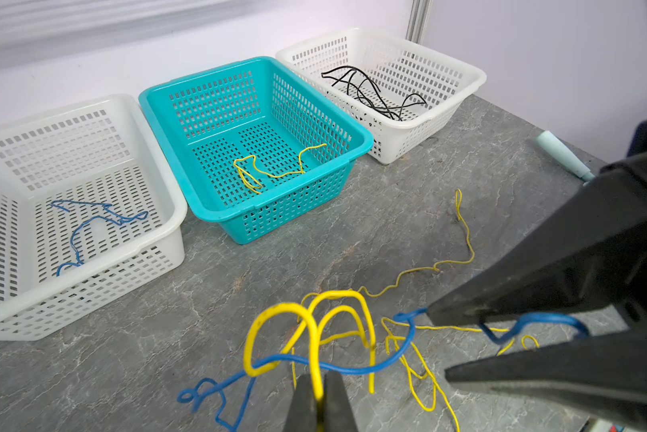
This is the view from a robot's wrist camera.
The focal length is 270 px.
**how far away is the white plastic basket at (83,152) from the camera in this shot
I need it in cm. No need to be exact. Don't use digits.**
Forty-seven centimetres.

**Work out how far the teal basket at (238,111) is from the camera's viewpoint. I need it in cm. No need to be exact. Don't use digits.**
Fifty-seven centimetres.

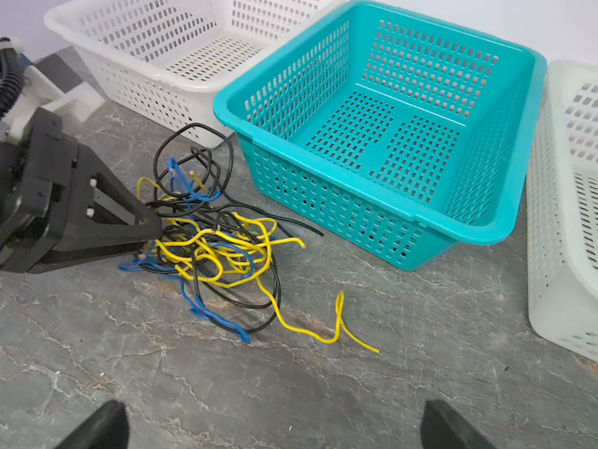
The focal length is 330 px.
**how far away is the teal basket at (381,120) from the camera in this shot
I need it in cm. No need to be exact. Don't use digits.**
Forty-eight centimetres.

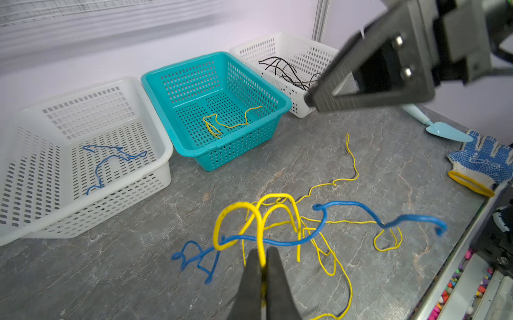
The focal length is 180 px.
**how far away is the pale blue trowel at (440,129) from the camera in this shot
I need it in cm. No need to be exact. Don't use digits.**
Forty-eight centimetres.

